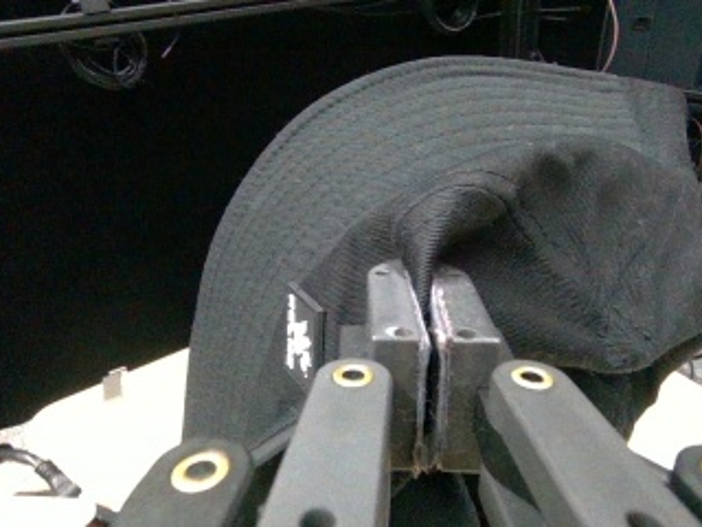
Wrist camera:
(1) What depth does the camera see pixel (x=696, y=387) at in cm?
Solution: 44.6
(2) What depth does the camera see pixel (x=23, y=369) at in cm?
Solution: 112.5
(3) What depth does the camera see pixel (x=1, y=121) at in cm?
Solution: 91.0
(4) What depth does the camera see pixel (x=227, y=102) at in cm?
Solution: 109.1
